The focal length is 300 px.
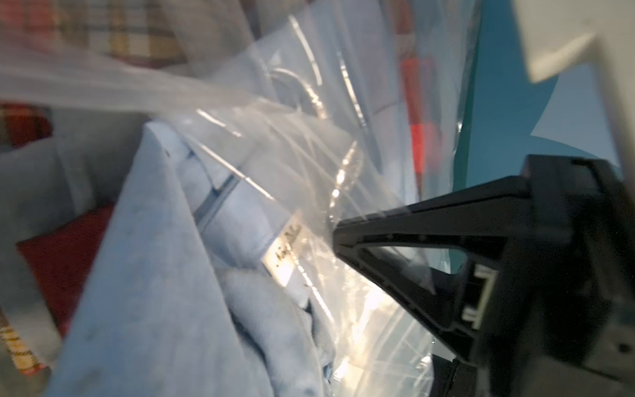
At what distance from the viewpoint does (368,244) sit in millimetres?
142

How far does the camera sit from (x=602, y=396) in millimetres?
89

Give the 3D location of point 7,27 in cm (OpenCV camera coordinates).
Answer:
(-9.2, -4.8, 7.9)

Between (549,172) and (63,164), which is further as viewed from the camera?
(549,172)

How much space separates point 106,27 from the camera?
3.67 inches

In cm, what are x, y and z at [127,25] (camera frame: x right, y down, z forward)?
(-6.4, -5.5, 9.6)

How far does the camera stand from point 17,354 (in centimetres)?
8.6

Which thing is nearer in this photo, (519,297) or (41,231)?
(41,231)

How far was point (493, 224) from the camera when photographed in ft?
0.37

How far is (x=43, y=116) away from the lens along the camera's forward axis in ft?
0.28

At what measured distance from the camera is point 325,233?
15.6 centimetres

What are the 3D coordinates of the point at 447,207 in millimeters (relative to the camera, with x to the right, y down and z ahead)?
(50, 4, 128)

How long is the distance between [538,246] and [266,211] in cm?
9.3

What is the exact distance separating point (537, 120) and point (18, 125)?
0.64m

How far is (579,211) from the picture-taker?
11.4 centimetres

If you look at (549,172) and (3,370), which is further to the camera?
(549,172)

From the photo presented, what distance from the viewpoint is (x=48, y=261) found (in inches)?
3.28

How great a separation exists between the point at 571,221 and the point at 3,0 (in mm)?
183

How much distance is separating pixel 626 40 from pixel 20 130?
0.15 m
